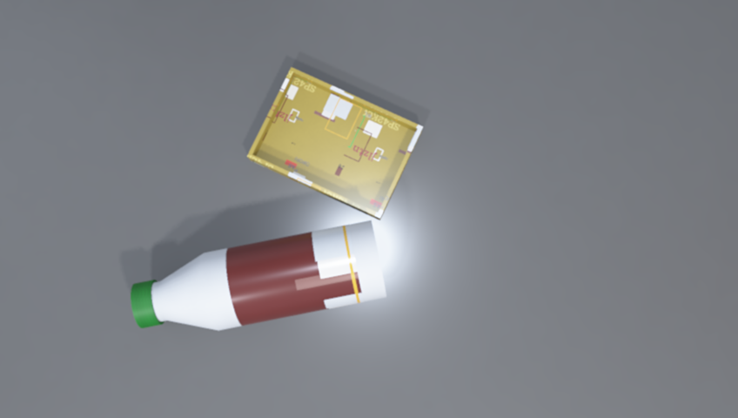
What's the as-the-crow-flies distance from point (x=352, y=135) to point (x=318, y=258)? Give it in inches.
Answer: 4 inches.
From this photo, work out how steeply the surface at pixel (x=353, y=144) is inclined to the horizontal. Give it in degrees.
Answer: 0°.
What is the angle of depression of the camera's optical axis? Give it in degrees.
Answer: 82°.
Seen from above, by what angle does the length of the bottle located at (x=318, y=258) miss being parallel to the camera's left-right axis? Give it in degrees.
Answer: 11°.
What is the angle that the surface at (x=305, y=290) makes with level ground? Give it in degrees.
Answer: 29°.
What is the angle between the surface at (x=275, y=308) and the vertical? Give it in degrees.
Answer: 40°.
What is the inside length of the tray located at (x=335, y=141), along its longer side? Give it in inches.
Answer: 4 inches.
